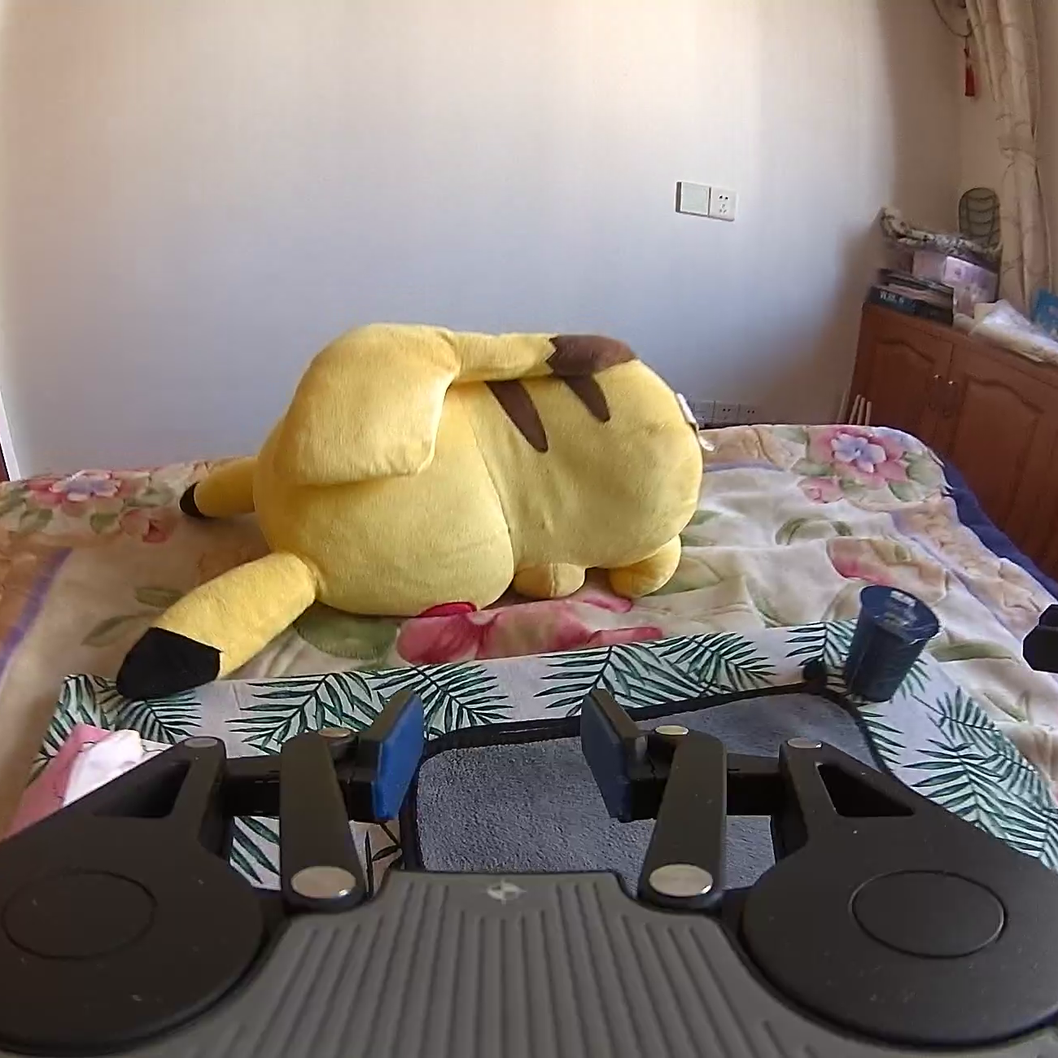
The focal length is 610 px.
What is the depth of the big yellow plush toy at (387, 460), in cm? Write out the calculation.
True span ≈ 22.6 cm
Edges: (360, 328), (419, 613)
Span in pixels = √((419 - 360)² + (613 - 328)²) = 291 px
Distance = focal length × true span / span in pixels = 610 × 22.6 / 291 = 47.4 cm
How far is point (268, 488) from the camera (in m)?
0.436
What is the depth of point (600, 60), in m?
1.062
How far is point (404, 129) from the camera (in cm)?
109.9
